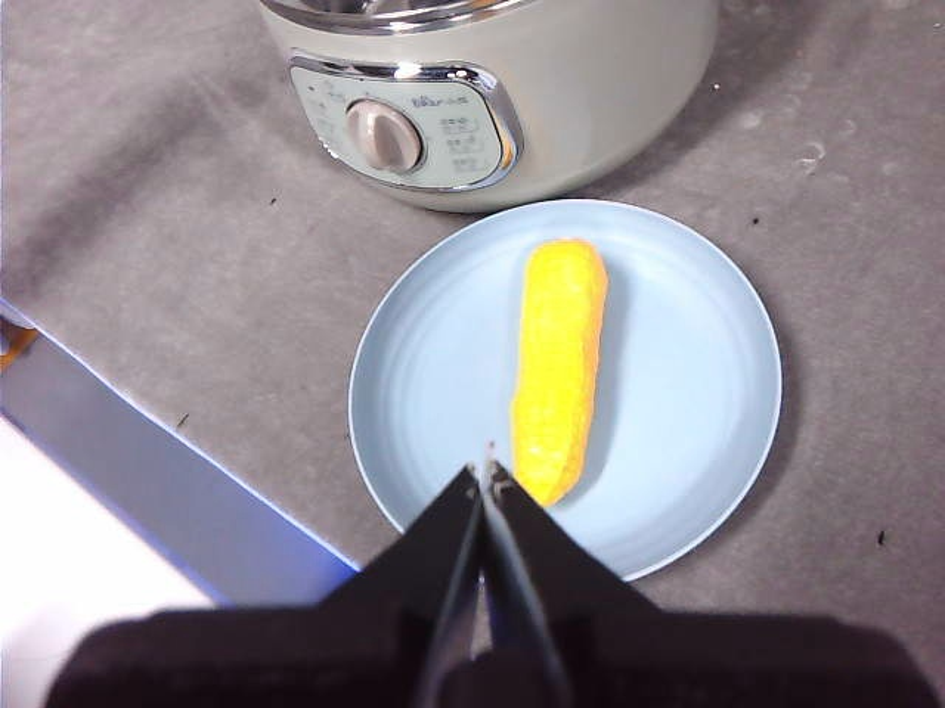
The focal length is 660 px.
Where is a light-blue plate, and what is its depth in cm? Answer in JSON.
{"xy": [696, 370], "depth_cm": 31.4}
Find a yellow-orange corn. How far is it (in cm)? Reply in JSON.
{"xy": [561, 365], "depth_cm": 29.8}
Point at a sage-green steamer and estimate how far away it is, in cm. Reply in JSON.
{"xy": [607, 90], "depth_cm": 31.5}
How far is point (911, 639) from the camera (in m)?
0.249
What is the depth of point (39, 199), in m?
0.506
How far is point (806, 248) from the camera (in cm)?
33.6
